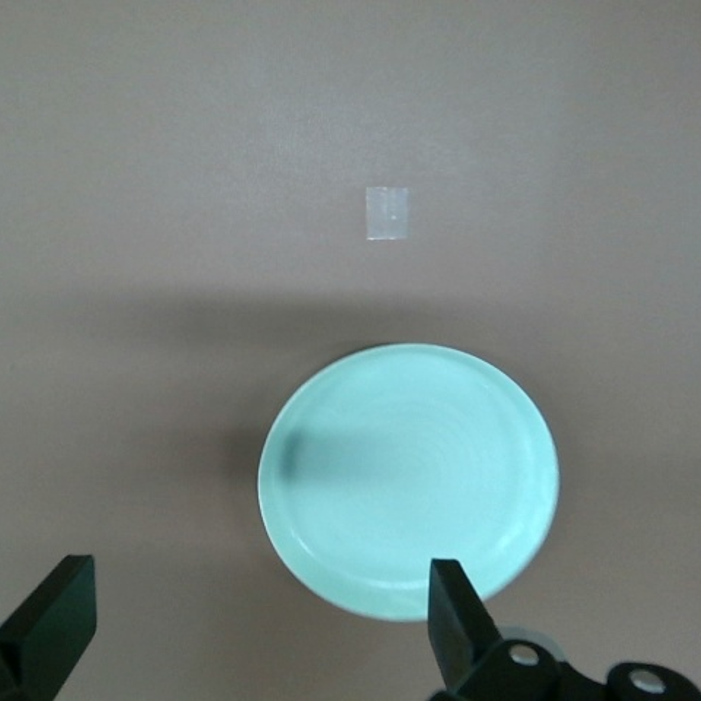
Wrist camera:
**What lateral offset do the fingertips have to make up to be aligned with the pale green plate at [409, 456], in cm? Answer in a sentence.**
The TCP must translate sideways to align with the pale green plate at [409, 456], by 8.1 centimeters to the right.

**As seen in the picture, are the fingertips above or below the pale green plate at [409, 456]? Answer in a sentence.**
In the picture, the fingertips are below the pale green plate at [409, 456].

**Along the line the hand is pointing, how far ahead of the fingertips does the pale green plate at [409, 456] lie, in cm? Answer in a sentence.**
For the fingertips to be even with the pale green plate at [409, 456], the arm must advance 19.9 centimeters.

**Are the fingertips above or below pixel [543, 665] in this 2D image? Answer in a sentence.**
The fingertips appear above pixel [543, 665] in the 2D image.

